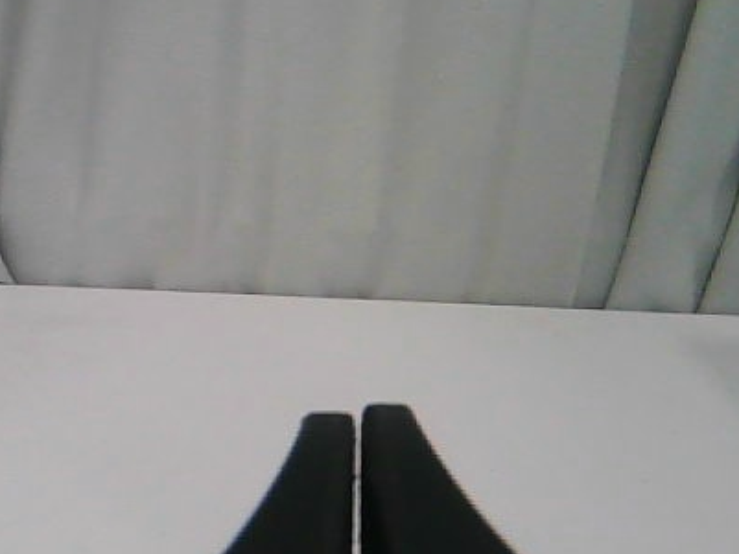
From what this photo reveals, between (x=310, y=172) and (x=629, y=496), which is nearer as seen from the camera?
(x=629, y=496)

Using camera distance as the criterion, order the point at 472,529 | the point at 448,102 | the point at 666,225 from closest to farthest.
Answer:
the point at 472,529 → the point at 448,102 → the point at 666,225

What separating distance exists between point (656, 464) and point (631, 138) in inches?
9.95

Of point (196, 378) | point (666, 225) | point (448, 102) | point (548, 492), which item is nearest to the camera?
point (548, 492)

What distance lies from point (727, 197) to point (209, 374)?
0.411 m

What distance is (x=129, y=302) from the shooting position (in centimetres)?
66.0

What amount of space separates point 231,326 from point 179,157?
12.5 centimetres

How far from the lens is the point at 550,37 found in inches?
24.49

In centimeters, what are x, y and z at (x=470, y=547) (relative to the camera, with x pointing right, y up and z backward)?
(0.9, -2.4, -8.2)

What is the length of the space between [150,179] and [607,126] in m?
0.333

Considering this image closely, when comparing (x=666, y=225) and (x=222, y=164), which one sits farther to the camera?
(x=666, y=225)

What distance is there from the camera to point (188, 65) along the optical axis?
1.971 feet

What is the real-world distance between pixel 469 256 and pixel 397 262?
56mm

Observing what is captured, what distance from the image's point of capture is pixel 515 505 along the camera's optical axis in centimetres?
49.0

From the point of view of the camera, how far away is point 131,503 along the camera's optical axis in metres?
0.462

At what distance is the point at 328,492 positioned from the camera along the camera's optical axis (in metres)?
0.095

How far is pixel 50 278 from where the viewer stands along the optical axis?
663 mm

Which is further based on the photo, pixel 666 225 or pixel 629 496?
pixel 666 225

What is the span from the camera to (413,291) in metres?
0.707

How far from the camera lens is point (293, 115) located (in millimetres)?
626

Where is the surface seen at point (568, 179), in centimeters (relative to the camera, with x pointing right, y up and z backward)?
(15.0, 7.4, -67.7)

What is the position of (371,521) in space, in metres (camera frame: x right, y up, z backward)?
(0.000, -0.026, -0.096)

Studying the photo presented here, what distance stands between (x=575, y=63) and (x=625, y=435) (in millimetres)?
259
